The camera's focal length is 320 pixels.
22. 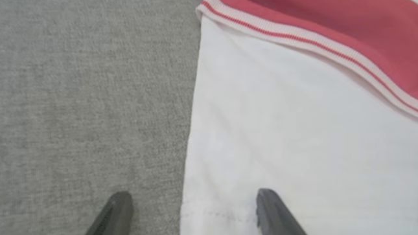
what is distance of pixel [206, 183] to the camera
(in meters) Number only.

0.11

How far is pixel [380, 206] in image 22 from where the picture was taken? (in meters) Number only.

0.11

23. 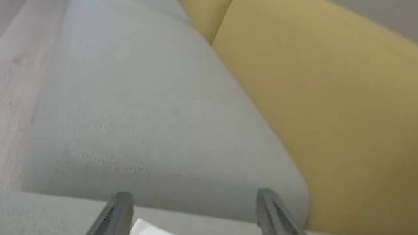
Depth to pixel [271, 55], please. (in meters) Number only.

1.09

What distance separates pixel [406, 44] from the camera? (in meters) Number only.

0.77

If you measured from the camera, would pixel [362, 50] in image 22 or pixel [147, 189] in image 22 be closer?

pixel [147, 189] in image 22

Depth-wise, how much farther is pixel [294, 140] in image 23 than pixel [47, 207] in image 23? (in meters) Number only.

0.54

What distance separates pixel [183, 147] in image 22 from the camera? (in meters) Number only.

0.12

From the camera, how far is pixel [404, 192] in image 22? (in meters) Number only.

0.12

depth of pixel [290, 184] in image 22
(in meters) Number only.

0.11

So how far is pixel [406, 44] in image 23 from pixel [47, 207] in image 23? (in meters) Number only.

0.82

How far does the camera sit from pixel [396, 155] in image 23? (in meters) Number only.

0.62

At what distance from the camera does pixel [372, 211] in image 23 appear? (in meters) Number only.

0.65

